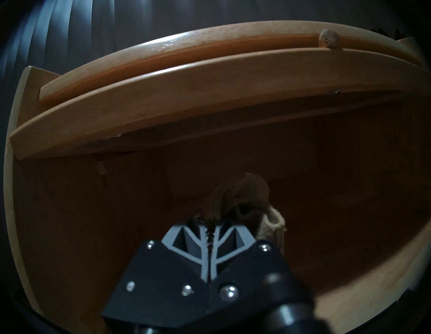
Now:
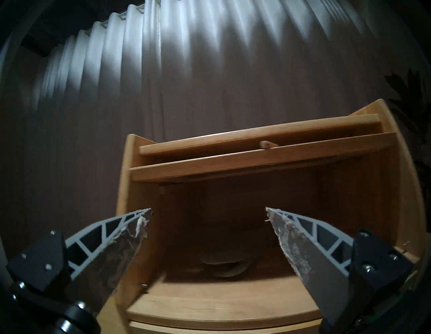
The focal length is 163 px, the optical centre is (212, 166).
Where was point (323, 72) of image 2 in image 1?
[306, 19]
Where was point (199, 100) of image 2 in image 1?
hidden
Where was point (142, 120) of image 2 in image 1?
hidden
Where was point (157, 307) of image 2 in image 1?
out of view
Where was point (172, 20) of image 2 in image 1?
out of view
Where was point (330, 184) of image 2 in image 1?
[340, 139]
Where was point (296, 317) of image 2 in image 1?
out of view
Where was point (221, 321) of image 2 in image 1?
out of view
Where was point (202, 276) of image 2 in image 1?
hidden
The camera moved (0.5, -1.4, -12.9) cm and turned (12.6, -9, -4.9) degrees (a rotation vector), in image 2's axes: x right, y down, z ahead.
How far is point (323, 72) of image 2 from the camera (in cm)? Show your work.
Same point in image 1: (306, 19)
Lens distortion: too large to triangulate
Estimated depth: about 99.2 cm
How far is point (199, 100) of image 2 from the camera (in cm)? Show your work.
Same point in image 1: hidden, so can't triangulate
Estimated depth: about 111.7 cm
